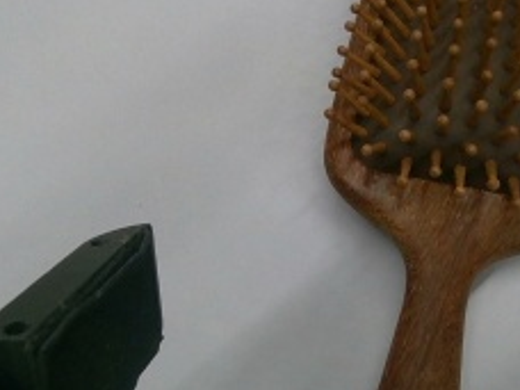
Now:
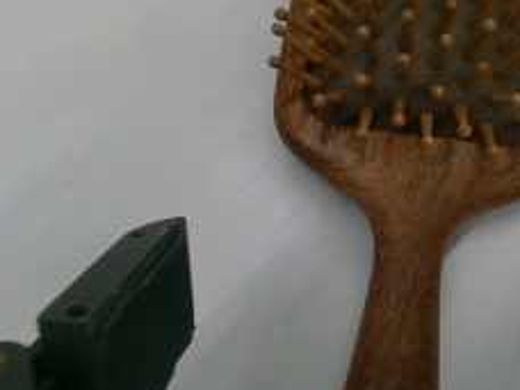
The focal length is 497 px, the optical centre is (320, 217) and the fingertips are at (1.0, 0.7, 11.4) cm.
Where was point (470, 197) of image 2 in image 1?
[496, 243]
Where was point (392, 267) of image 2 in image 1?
[421, 301]
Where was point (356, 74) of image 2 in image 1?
[400, 129]
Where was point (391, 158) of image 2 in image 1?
[426, 203]
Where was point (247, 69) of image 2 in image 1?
[301, 115]
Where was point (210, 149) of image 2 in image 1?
[264, 184]
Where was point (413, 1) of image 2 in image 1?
[454, 69]
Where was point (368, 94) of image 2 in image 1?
[409, 146]
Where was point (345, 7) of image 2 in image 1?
[393, 70]
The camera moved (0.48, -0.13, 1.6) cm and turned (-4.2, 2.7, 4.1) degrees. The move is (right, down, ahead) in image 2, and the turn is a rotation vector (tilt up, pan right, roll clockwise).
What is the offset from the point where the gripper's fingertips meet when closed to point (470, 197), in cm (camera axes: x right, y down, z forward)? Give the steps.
Same point in image 1: (496, 243)
Lens distortion: small
With the camera's turn undone = (496, 243) rotated by (4.2, -2.7, -4.1) degrees = (470, 195)
Disparity in y = 195 - 197 = -2 px, too small to triangulate
Depth ≈ 12.4 cm
Right of the camera = (x - centre x) · depth / focal length = (470 - 320) · 12.4 / 497 = 3.7 cm
Down from the camera = (y - centre y) · depth / focal length = (197 - 217) · 12.4 / 497 = -0.5 cm
From the fingertips = (right, down, depth) - fingertips = (3.7, -0.5, 12.4) - (1.0, 0.7, 11.4) = (2.7, -1.2, 1.0) cm
Between the fingers? maybe
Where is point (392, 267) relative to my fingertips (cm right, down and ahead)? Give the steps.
Same point in image 1: (421, 301)
Lens distortion: small, but the parallax is too slight for a reliable depth
Depth ≈ 11.9 cm
Right of the camera = (x - centre x) · depth / focal length = (392 - 320) · 11.9 / 497 = 1.7 cm
Down from the camera = (y - centre y) · depth / focal length = (267 - 217) · 11.9 / 497 = 1.2 cm
From the fingertips = (right, down, depth) - fingertips = (1.7, 1.2, 11.9) - (1.0, 0.7, 11.4) = (0.7, 0.5, 0.5) cm
Between the fingers? yes
